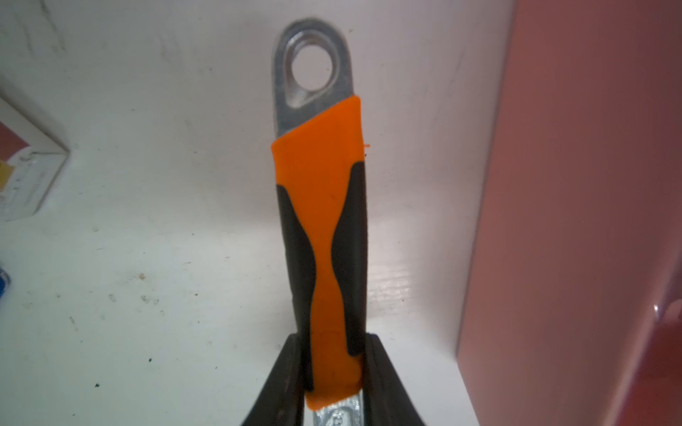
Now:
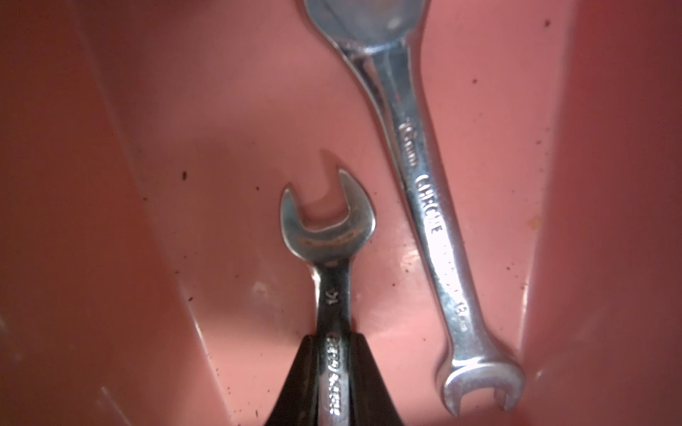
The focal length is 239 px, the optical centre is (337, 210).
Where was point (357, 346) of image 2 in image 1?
on the gripper
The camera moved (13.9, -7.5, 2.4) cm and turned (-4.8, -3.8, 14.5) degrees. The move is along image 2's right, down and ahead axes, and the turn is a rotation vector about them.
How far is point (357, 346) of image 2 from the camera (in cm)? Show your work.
In image 1: it moves with the camera, so can't triangulate
Estimated depth: about 8.4 cm
